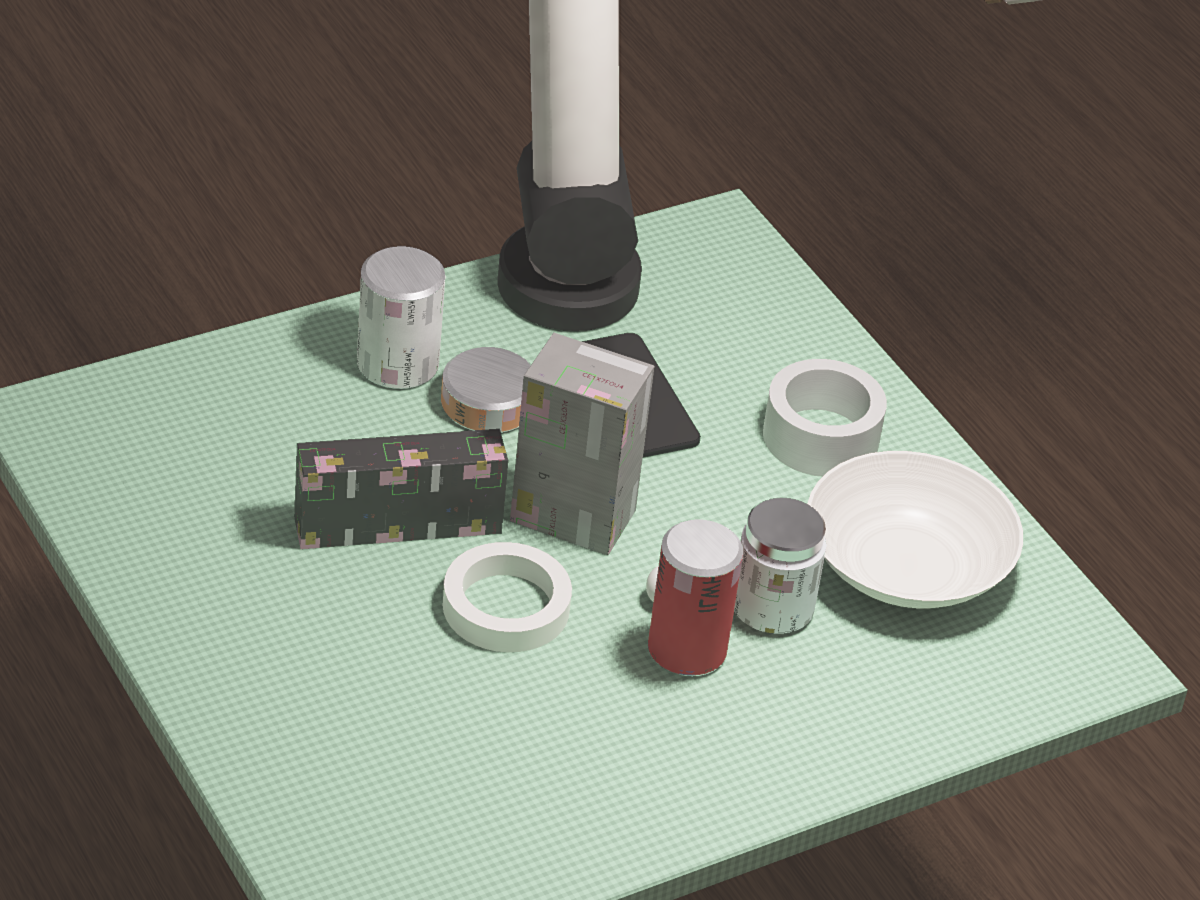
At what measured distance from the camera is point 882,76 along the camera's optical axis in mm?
4560

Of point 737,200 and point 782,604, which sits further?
point 737,200

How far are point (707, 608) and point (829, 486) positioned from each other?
237mm

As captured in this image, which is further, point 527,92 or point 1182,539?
point 527,92

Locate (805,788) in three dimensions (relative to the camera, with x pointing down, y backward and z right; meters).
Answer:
(0.269, -2.622, 0.164)

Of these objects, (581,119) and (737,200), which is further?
(737,200)

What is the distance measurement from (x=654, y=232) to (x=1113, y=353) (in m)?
1.18

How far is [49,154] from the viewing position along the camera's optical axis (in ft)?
14.00

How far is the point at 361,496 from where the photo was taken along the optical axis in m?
2.75

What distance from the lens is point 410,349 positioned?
114.39 inches

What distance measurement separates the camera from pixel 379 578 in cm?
275.8

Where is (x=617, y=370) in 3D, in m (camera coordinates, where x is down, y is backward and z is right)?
(-0.066, -2.728, 0.014)

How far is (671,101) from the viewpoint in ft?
14.68

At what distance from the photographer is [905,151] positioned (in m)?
4.43

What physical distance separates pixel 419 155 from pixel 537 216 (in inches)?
55.75

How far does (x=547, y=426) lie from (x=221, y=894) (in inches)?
33.95

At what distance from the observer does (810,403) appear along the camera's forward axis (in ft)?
9.72
